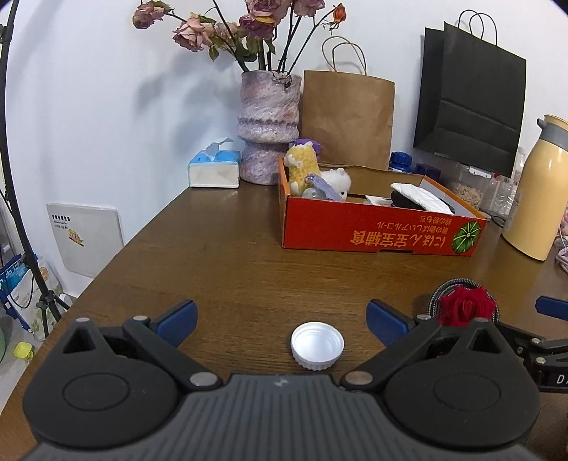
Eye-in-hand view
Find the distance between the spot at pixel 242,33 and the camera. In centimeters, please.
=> roughly 39.7 centimeters
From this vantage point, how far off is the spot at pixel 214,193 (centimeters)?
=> roughly 49.1 centimeters
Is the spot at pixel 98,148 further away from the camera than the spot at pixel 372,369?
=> yes
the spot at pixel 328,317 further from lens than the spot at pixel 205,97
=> no
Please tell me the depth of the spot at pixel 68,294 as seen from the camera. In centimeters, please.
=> roughly 99.0 centimeters
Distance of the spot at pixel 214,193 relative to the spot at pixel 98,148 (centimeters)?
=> roughly 50.4 centimeters
